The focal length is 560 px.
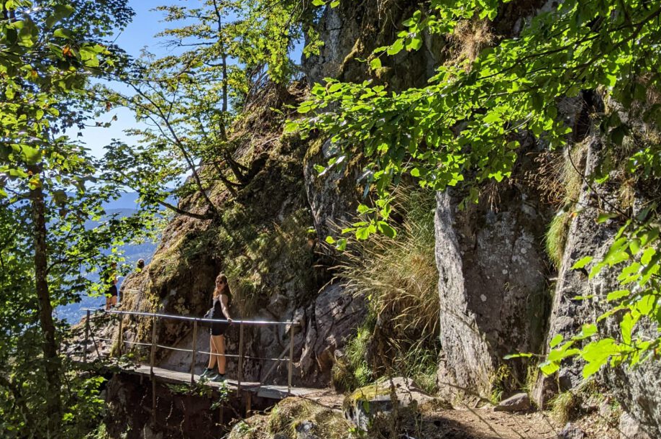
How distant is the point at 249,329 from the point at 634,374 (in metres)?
7.07

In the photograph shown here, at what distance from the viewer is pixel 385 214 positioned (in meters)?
3.77

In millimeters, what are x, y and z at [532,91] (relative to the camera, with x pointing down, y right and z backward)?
(-670, 1055, -2956)

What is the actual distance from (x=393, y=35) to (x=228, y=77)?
379 cm

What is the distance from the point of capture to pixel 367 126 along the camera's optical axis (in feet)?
10.5

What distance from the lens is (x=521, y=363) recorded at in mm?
5696

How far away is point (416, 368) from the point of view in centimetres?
705

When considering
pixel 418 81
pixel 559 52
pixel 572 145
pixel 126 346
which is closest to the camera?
pixel 559 52

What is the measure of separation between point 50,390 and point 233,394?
274 cm

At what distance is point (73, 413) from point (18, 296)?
1699mm

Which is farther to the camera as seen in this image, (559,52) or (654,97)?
(654,97)

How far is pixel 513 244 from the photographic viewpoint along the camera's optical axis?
6.10m

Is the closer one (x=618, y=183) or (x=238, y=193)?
(x=618, y=183)

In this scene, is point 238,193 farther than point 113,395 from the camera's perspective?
Yes

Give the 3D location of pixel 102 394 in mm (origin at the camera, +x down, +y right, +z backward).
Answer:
(3445, -4504, -10886)

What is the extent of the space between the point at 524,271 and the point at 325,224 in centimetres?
448

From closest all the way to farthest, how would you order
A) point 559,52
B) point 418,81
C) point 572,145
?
point 559,52, point 572,145, point 418,81

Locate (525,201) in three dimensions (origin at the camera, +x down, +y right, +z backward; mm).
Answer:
(-201, 2138, -6193)

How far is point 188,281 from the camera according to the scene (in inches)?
458

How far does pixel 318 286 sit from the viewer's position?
9.94 metres

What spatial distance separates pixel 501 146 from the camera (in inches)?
154

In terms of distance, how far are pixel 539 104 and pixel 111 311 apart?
7.36 m

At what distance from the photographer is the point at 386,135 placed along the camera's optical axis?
317 centimetres
